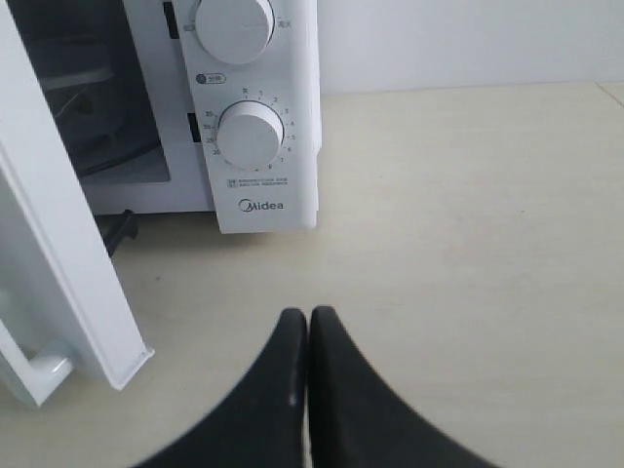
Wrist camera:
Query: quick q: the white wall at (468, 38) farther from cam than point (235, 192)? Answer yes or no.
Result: Yes
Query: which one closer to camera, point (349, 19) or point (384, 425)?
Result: Point (384, 425)
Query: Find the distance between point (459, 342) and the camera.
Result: 32.1 cm
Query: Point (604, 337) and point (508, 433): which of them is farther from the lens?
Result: Point (604, 337)
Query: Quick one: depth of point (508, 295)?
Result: 35.2 cm
